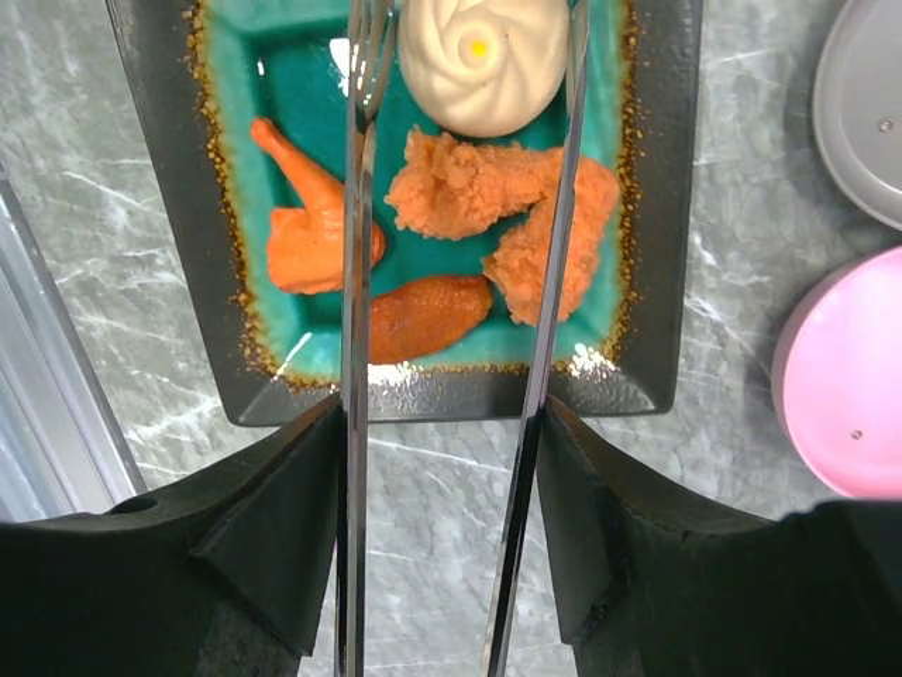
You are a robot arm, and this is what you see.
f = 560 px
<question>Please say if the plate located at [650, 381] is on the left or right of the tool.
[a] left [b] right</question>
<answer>b</answer>
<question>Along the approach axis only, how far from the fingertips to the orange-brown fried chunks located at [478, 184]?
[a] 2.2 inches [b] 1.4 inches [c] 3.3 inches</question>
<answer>c</answer>
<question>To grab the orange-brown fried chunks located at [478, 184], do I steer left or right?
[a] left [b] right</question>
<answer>b</answer>
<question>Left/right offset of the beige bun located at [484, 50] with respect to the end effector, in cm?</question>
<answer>1.2 centimetres right</answer>
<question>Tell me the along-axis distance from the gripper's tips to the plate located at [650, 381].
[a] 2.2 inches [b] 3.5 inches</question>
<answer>a</answer>
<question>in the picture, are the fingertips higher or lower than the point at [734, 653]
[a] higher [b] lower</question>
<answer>a</answer>
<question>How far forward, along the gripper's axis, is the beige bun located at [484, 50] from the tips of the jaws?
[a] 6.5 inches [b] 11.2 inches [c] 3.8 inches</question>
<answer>c</answer>
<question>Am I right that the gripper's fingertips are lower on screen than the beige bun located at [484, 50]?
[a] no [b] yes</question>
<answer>b</answer>
